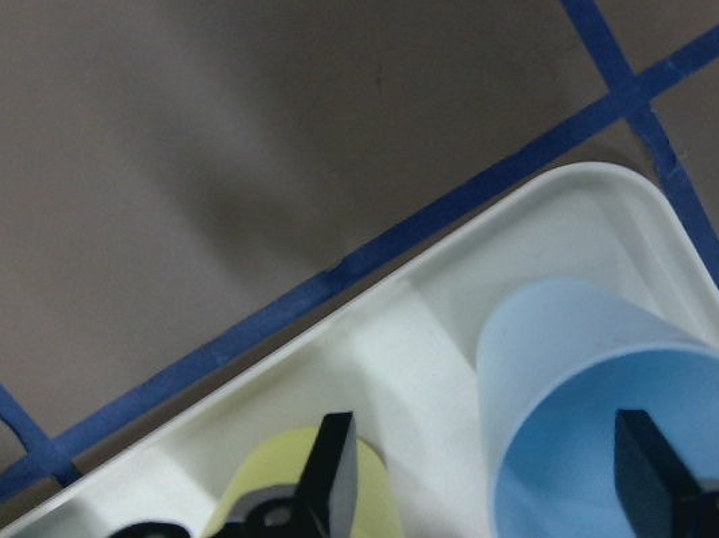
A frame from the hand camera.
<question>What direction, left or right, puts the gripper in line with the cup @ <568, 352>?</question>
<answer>Confirmed: right.</answer>
